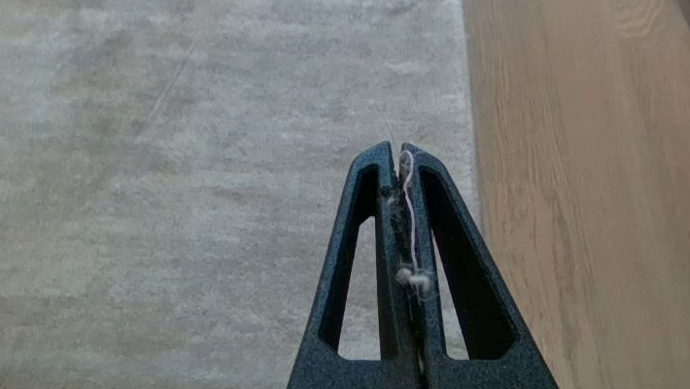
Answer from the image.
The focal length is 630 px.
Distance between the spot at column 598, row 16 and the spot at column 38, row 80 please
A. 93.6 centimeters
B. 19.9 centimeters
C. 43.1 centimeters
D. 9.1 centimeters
A

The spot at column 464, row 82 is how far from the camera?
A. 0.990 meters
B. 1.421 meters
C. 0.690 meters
A

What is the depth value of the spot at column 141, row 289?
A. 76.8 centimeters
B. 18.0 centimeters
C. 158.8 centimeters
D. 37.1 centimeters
A

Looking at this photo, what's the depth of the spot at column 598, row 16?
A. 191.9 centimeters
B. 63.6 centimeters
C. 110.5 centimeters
C

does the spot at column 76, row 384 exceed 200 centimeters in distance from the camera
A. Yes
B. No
B

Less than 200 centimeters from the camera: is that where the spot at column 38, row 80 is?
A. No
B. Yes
B

